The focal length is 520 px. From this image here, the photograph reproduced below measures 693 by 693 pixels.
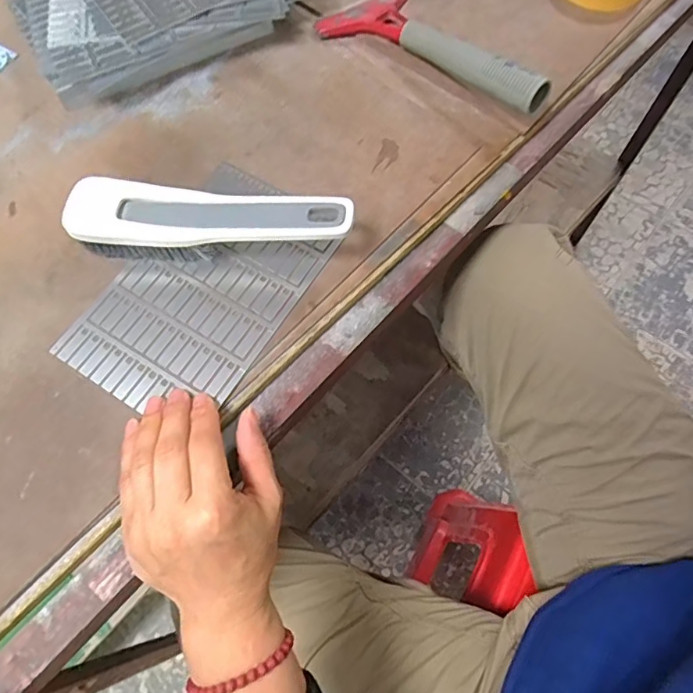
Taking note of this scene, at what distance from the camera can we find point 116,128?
426mm

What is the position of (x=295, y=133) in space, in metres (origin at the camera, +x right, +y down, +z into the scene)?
(-0.041, -0.174, 0.424)

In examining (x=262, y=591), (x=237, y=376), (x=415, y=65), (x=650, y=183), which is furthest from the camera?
(x=650, y=183)

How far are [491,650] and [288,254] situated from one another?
0.368m

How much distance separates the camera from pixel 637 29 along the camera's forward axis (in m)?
0.481

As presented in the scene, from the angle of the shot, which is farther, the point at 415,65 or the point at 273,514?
the point at 415,65

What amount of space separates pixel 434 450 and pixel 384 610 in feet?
2.027

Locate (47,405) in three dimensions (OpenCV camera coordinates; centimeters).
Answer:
(-19.3, 3.8, 34.0)

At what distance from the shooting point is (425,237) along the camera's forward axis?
1.314 feet

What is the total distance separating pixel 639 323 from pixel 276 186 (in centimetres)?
107.6

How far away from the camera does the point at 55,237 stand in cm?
38.9

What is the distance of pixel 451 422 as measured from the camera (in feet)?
3.624

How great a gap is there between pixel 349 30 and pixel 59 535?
456 millimetres

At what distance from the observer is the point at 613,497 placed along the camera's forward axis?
42.0 centimetres

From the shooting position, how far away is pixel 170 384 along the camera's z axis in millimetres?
344

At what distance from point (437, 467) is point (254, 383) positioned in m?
0.794

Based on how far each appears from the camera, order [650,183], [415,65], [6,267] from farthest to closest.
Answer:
[650,183] → [415,65] → [6,267]

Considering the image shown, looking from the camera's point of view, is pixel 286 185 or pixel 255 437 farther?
pixel 286 185

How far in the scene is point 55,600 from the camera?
0.311 meters

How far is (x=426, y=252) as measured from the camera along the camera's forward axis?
1.302ft

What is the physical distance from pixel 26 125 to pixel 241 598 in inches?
16.06

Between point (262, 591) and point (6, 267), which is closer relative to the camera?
point (262, 591)

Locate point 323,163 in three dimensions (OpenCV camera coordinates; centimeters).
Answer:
(-1.8, -14.5, 41.1)
